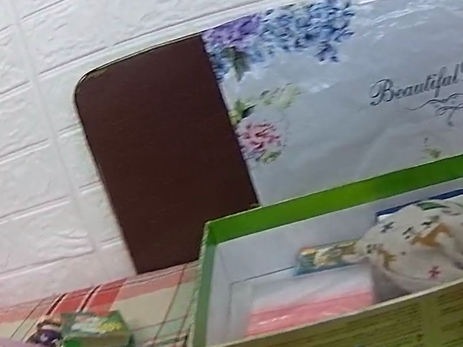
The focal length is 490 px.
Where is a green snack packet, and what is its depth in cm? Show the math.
Location: (86, 332)
Opposite edges: (61, 334), (132, 333)
Size in pixels = √((132 - 61)² + (334 - 333)²) = 71 px
Real size ≈ 6.0 cm
Depth = focal length × real size / size in pixels = 490 × 6.0 / 71 = 41.4 cm
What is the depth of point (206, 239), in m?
0.410
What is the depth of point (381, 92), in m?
0.500
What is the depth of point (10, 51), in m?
0.508
